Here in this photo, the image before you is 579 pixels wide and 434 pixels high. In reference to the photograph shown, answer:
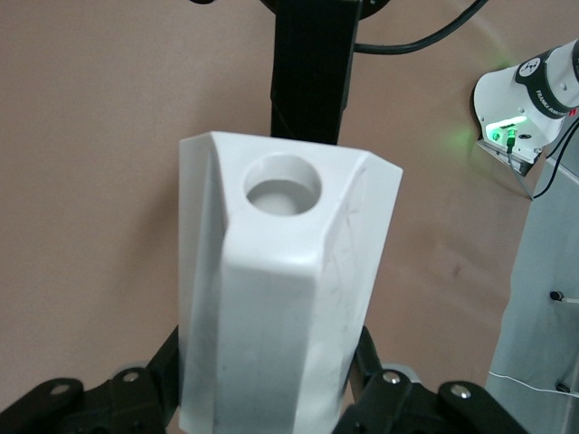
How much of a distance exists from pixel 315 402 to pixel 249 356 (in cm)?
3.5

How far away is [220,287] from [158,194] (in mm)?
460

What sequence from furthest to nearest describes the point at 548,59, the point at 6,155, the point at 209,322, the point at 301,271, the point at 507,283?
1. the point at 507,283
2. the point at 548,59
3. the point at 6,155
4. the point at 209,322
5. the point at 301,271

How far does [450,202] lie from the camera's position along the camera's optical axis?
27.93 inches

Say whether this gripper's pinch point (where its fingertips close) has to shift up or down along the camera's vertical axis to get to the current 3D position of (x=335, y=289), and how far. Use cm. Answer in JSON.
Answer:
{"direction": "up", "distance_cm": 4.3}

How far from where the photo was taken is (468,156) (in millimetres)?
734

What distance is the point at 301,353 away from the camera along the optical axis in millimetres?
86

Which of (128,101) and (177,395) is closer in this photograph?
(177,395)

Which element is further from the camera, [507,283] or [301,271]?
[507,283]

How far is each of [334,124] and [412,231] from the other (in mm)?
558

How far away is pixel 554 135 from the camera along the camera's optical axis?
2.341 ft

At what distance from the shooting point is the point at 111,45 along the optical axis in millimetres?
489

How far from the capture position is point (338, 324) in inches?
4.20

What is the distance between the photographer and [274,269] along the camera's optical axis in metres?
0.074

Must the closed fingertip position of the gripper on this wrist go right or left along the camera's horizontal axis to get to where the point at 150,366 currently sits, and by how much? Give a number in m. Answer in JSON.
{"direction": "left", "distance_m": 0.038}

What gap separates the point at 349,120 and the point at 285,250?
23.38 inches

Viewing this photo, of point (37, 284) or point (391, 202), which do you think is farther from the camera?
point (37, 284)

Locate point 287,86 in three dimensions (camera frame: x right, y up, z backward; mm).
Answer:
(-2, 57, -148)

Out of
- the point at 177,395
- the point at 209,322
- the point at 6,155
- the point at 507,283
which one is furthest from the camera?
the point at 507,283

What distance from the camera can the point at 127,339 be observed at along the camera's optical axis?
1.568 ft

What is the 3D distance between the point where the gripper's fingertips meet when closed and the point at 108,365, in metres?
0.408

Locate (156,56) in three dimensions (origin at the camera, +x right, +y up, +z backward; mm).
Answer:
(-200, 241, -510)

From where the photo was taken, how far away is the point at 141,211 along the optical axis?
1.620ft

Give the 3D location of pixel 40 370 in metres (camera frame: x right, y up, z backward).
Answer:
(-0.319, -0.189, -0.440)

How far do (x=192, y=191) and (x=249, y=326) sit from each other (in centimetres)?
4.0

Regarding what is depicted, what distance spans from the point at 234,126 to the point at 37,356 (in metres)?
0.411

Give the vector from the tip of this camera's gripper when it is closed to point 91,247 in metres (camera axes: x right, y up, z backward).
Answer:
(-0.259, 0.027, -0.304)
